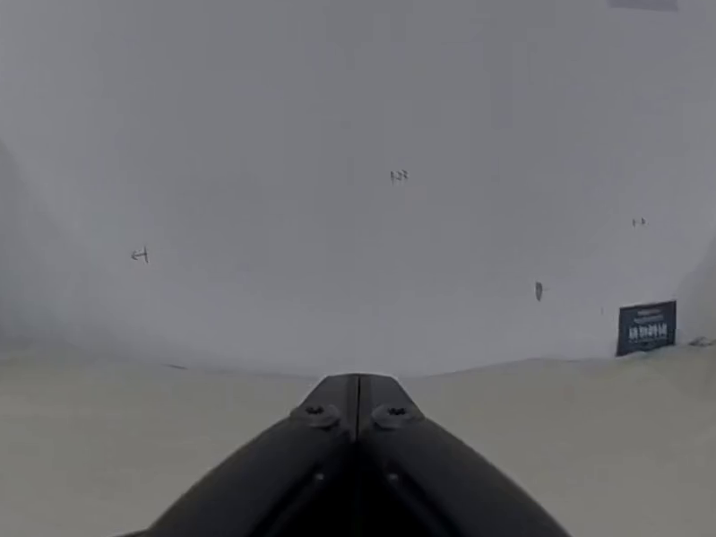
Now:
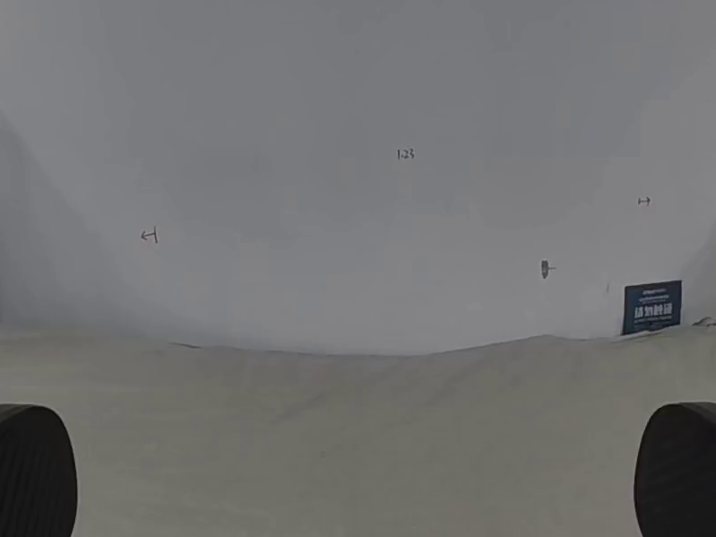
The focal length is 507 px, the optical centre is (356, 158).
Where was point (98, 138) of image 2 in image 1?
[89, 156]
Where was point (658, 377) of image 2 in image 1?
[655, 400]
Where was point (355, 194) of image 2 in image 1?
[348, 216]
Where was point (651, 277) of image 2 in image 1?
[645, 298]
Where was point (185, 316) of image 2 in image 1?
[176, 338]
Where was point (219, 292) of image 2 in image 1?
[210, 314]
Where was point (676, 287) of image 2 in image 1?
[670, 307]
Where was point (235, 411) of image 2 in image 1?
[226, 436]
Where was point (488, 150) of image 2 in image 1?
[482, 171]
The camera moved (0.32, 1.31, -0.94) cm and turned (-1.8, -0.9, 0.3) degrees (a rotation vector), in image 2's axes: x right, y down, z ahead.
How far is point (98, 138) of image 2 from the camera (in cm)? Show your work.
Match in image 1: (89, 156)
Lens distortion: too large to triangulate
Depth ~ 123.1 cm
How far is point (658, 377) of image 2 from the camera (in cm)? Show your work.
Match in image 1: (655, 400)
Lens distortion: too large to triangulate
Depth ~ 82.2 cm
